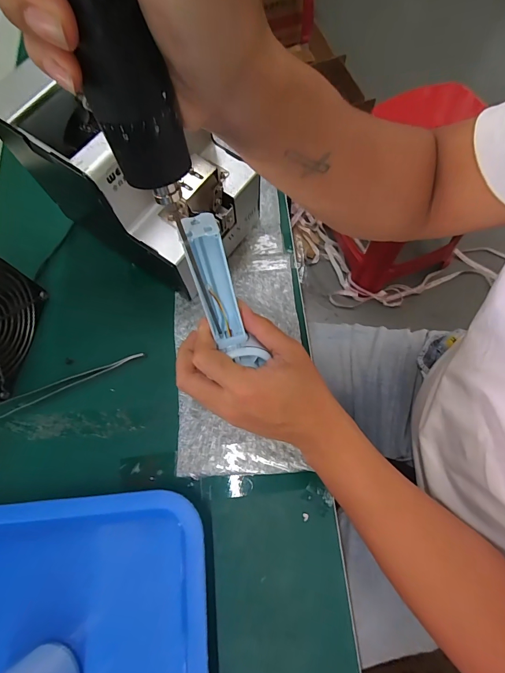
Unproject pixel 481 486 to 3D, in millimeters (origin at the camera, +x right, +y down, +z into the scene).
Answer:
(199, 130, 301)

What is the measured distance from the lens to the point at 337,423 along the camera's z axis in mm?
280

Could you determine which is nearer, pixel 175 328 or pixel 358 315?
pixel 175 328

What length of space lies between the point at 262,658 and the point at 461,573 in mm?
166

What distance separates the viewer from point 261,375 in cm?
26.1

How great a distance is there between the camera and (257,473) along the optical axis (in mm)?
311

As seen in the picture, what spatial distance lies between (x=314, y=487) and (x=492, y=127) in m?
0.308

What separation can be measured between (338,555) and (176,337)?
0.789 ft

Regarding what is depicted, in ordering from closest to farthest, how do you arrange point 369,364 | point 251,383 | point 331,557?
point 251,383, point 331,557, point 369,364

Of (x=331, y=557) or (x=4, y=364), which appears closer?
(x=331, y=557)

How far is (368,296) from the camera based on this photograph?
44.27 inches

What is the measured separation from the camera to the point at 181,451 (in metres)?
0.318

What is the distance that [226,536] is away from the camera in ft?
0.982

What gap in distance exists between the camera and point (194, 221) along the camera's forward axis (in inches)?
8.97

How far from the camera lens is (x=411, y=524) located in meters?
0.266

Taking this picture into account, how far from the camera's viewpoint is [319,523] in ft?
0.977

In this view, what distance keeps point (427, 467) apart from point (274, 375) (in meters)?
0.216

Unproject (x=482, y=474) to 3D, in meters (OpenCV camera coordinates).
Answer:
(0.199, 0.119, 0.299)

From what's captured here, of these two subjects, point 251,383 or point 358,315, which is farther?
point 358,315

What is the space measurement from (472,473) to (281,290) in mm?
244

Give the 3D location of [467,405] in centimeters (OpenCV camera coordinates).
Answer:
(19.7, 6.3, 31.7)

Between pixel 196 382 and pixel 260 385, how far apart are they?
0.054m

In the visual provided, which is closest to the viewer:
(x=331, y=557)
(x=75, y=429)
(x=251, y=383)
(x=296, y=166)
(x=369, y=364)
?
(x=296, y=166)
